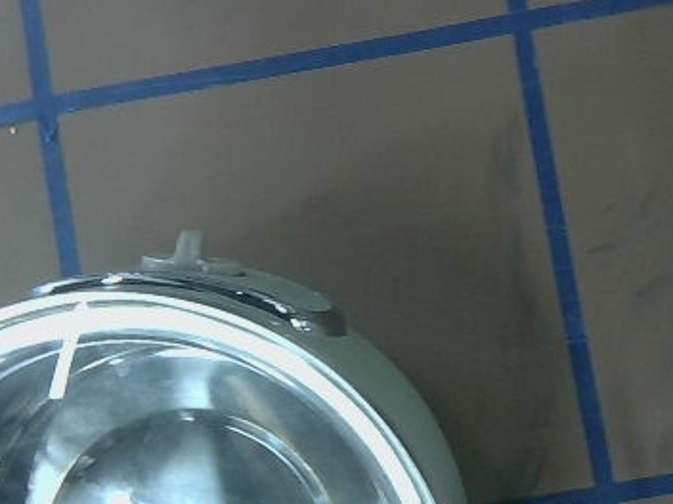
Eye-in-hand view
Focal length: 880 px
the point at (x=633, y=37) range from camera = 43.1 centimeters
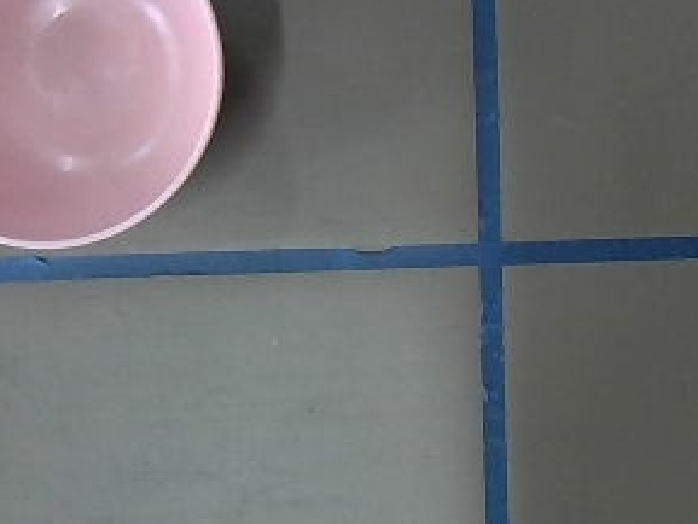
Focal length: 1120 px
the point at (x=109, y=73) range from camera = 47.7 centimeters
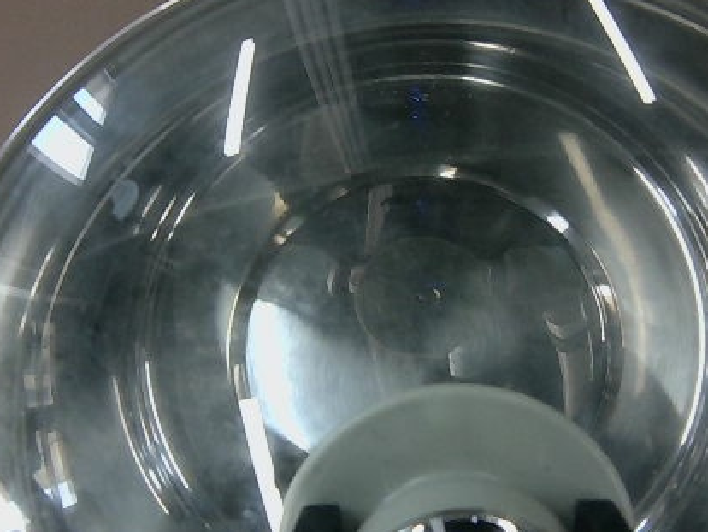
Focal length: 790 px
the point at (x=14, y=40) range from camera = 30.4 centimeters
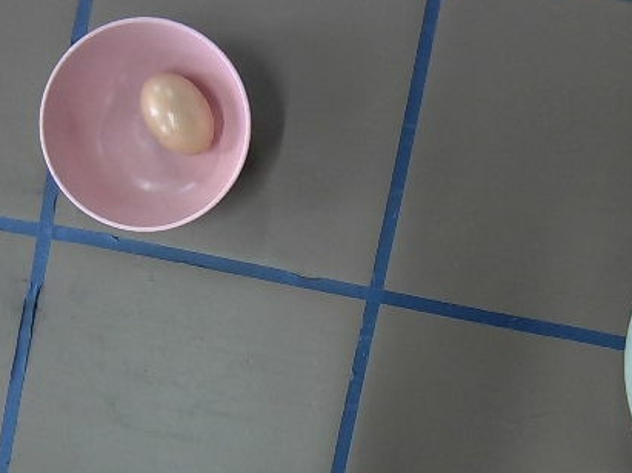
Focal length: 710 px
the point at (x=254, y=304) range from camera = 50.7 centimeters
